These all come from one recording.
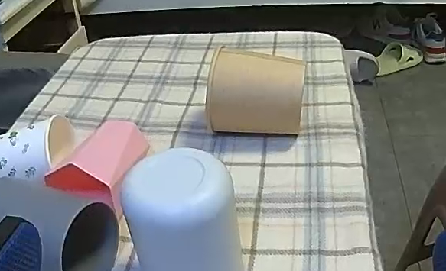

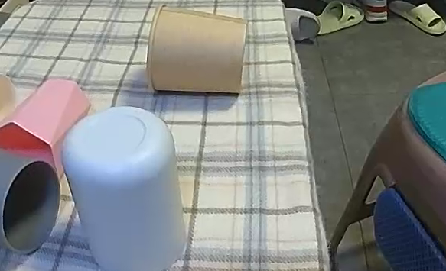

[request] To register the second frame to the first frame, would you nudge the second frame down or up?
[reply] Down.
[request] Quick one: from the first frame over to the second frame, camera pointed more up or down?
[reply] Down.
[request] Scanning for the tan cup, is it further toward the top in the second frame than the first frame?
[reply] Yes.
